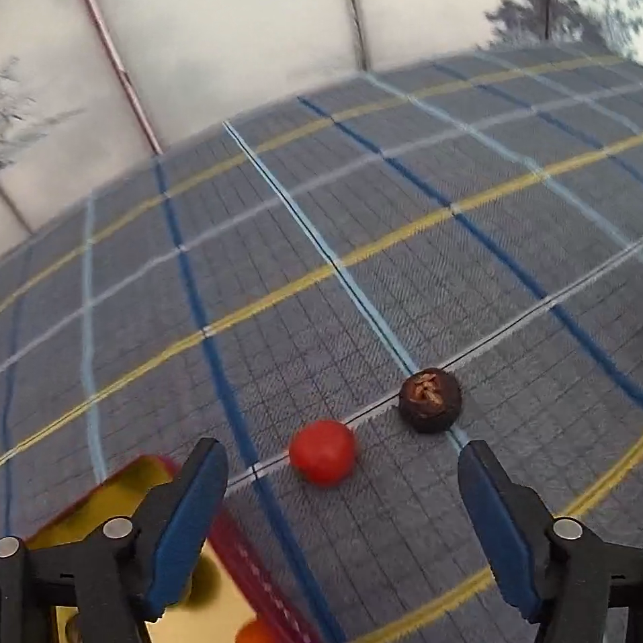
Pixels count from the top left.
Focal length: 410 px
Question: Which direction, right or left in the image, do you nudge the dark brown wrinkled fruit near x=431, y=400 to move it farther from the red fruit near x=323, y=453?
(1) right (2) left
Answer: 1

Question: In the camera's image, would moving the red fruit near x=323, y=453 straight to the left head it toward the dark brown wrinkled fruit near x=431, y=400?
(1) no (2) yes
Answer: 1

